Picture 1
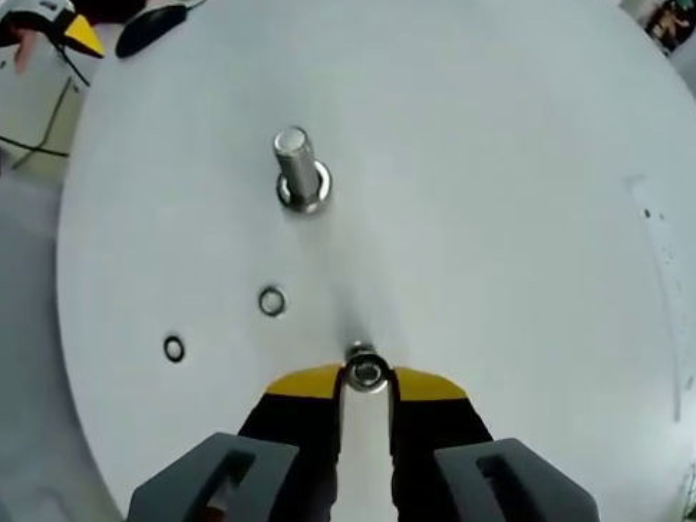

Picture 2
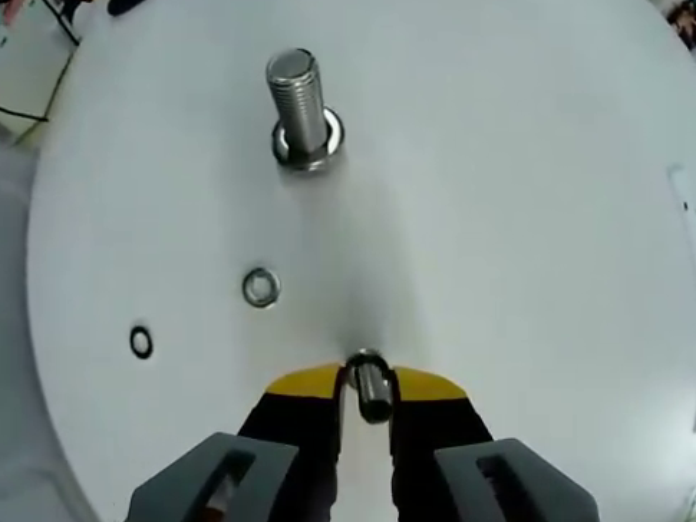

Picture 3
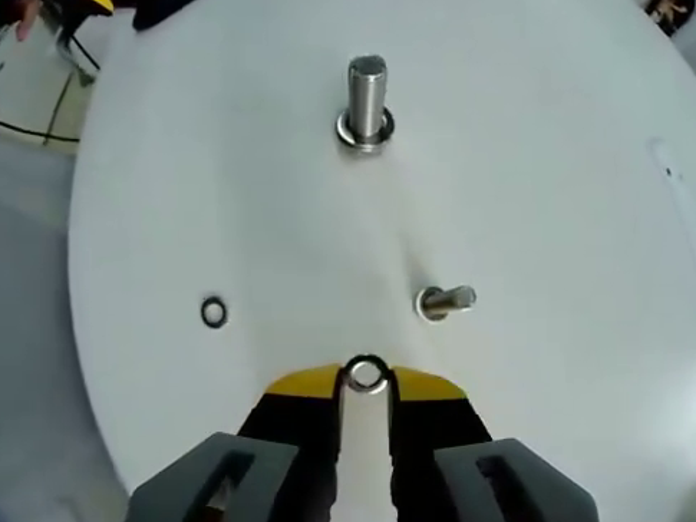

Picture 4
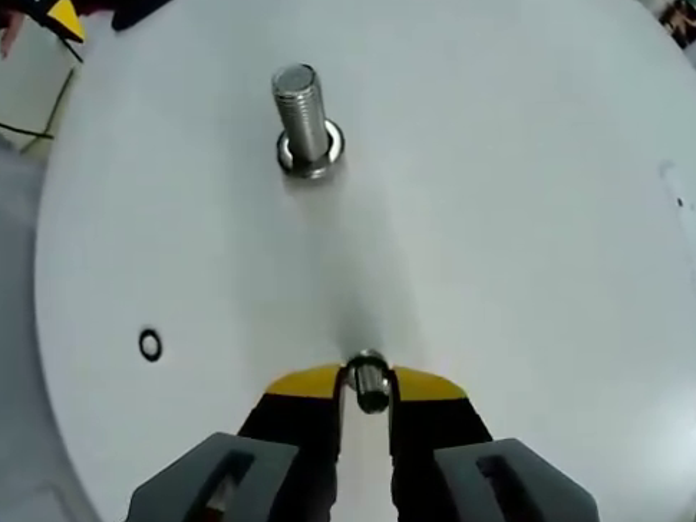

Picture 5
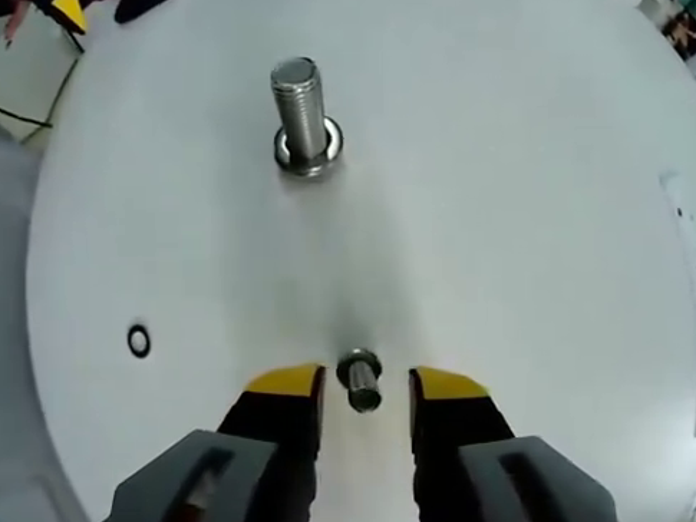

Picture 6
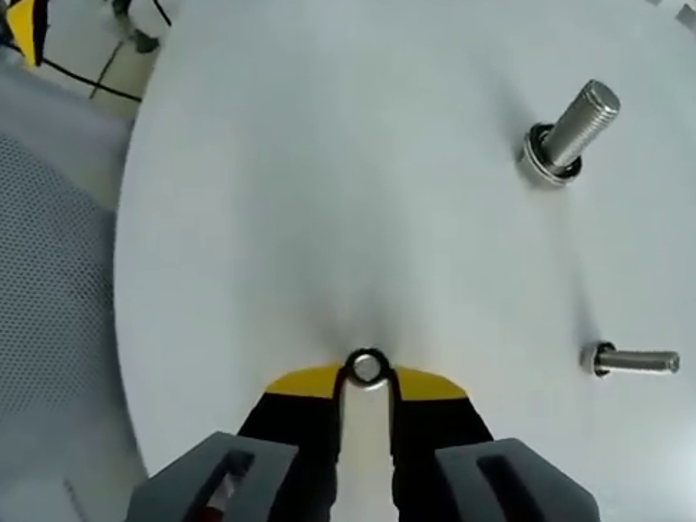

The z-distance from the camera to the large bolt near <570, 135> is 101 millimeters.
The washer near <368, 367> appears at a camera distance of 124 millimeters.
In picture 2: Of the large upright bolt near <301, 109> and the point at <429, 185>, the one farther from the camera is the point at <429, 185>.
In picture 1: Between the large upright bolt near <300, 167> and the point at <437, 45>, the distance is 222 millimeters.
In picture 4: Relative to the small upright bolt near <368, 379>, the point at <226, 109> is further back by 58 millimeters.
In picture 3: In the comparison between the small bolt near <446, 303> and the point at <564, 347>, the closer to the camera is the small bolt near <446, 303>.
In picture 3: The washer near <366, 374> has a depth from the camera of 122 millimeters.
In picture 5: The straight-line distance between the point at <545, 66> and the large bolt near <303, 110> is 237 millimeters.
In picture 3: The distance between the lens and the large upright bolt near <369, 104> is 141 millimeters.
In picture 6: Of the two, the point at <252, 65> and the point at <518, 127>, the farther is the point at <252, 65>.
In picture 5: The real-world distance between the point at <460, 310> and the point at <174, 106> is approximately 229 millimeters.
